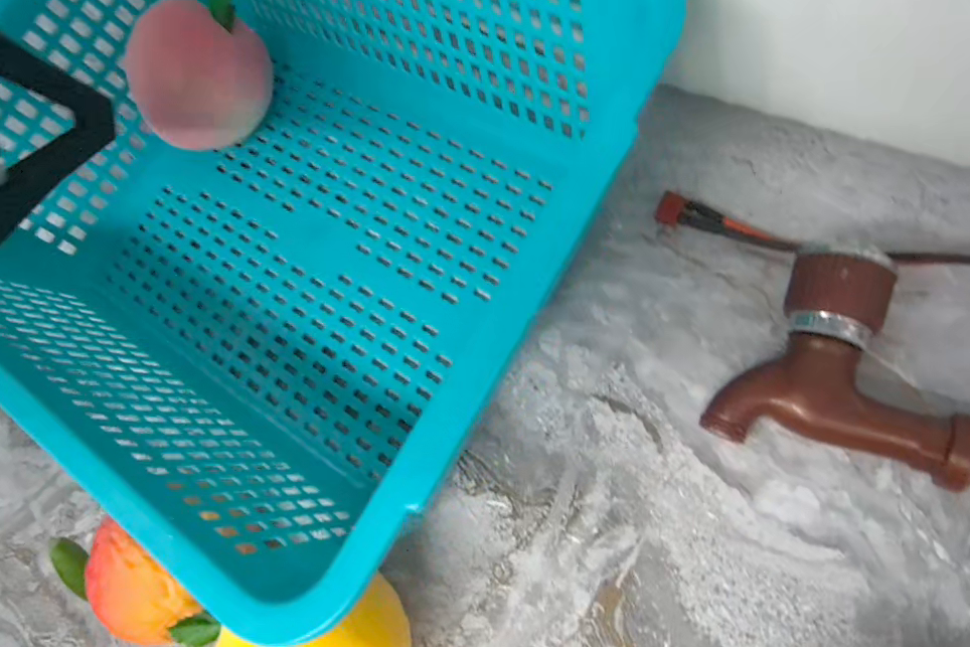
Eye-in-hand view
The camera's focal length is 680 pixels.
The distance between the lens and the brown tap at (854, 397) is 26 cm.
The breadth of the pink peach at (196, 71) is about 7 cm.
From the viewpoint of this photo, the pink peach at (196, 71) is 37 cm away.
